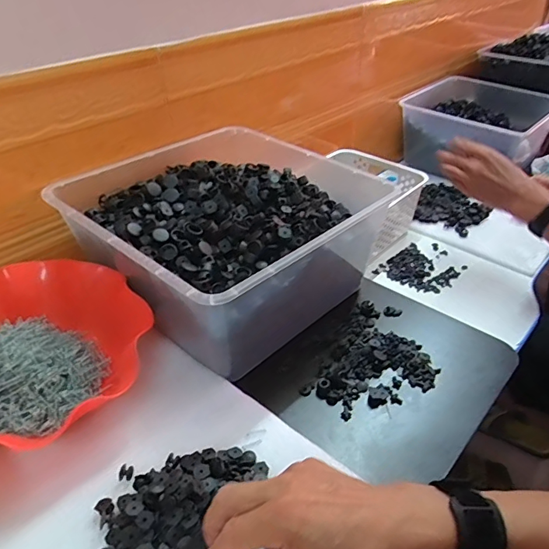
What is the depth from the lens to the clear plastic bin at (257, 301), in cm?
57.5
